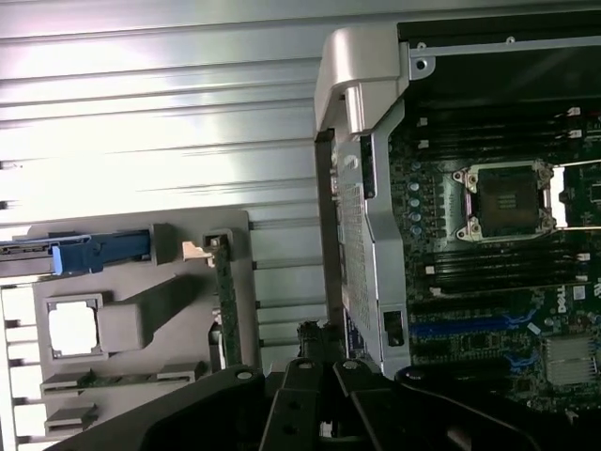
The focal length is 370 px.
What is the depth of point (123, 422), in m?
0.079
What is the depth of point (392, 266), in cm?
20.3
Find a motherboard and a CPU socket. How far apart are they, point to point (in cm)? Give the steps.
Motherboard: pixel (495, 187), depth ≈ 35.0 cm
CPU socket: pixel (508, 204), depth ≈ 35.1 cm
Difference in the image plane ≈ 2.1 cm
Depth difference = 35.1 - 35.0 = 0.1 cm
Distance = √(difference in the image plane² + depth difference²) = √(2.1² + 0.1²) = 2.1 cm
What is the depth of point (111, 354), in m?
0.358
